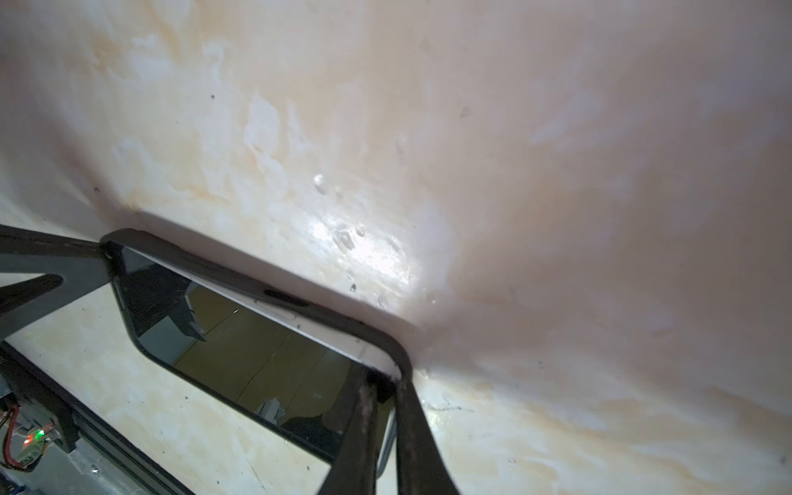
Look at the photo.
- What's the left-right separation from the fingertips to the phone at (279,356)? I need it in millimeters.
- Left 41 millimeters
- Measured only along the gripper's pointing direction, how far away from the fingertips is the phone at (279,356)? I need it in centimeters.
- 1.7 centimeters
